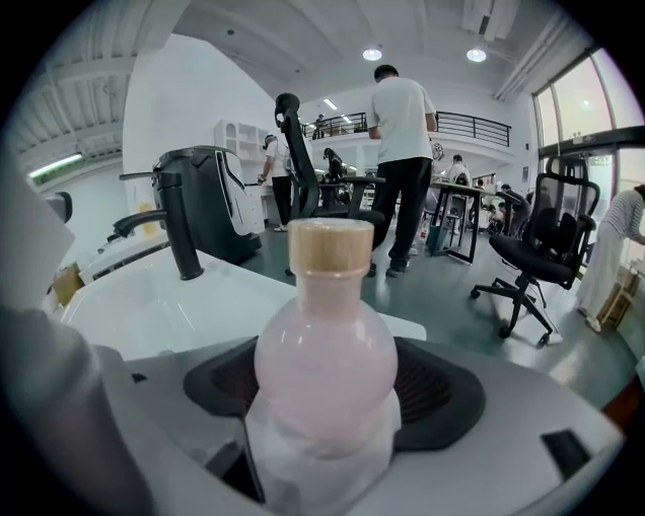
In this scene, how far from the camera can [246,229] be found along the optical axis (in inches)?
55.15

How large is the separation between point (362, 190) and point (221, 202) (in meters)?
1.102

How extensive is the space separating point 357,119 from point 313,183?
667.6cm

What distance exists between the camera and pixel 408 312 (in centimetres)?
80.9

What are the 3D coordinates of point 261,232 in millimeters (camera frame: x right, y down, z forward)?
(-1023, -424, 2451)

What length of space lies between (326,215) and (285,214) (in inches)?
73.73

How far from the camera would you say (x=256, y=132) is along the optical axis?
87.97 inches

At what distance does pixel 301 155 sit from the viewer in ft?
2.317

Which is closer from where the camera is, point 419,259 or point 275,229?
point 419,259

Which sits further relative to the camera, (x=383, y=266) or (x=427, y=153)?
(x=383, y=266)

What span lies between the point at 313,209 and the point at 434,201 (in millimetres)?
2105

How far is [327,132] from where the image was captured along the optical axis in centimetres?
555.6

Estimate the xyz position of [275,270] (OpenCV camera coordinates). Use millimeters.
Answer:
(-405, 104, 1285)

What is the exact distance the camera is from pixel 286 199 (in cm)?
243.1

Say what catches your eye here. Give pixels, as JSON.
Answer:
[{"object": "pale pink bottle", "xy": [326, 374]}]

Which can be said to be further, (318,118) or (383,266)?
(318,118)

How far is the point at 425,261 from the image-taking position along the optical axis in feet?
4.698

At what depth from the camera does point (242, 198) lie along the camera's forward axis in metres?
1.312
